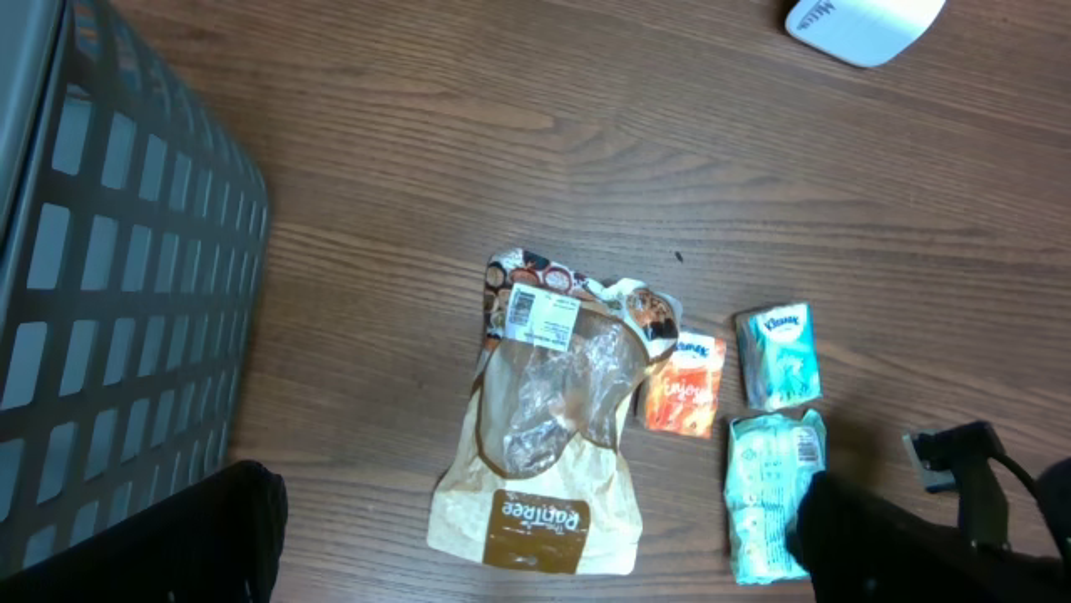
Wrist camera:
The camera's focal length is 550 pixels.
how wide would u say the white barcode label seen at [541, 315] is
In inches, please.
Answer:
Somewhere near 1.9 inches.
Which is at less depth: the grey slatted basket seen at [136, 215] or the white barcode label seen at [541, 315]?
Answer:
The grey slatted basket is closest.
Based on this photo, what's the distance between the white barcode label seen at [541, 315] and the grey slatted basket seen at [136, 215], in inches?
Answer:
They're about 9.3 inches apart.
